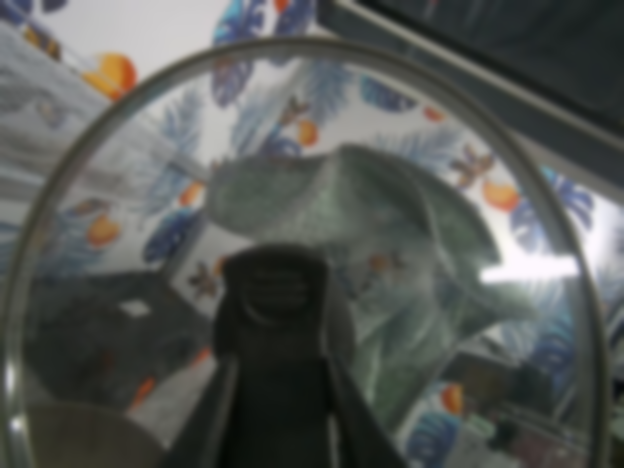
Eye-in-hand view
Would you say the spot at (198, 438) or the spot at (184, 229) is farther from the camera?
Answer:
the spot at (184, 229)
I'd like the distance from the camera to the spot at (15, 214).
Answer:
0.353 metres
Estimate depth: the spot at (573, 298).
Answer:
0.133 metres
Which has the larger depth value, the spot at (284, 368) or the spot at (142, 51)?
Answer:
the spot at (142, 51)
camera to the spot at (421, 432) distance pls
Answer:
0.714 metres
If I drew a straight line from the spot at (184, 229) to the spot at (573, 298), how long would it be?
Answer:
0.749 metres
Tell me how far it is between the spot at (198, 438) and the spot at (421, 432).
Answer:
0.831 metres
